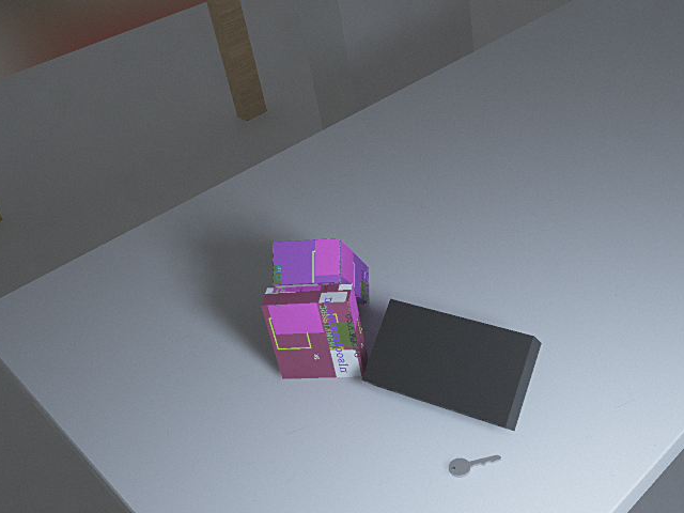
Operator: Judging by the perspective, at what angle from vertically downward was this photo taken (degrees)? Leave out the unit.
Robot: 56
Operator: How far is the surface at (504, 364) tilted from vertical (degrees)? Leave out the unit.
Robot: 54
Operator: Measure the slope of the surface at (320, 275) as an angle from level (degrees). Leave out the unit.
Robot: 43
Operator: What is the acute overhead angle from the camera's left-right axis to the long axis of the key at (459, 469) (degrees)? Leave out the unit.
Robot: 2
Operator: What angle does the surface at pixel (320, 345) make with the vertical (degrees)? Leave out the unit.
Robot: 0
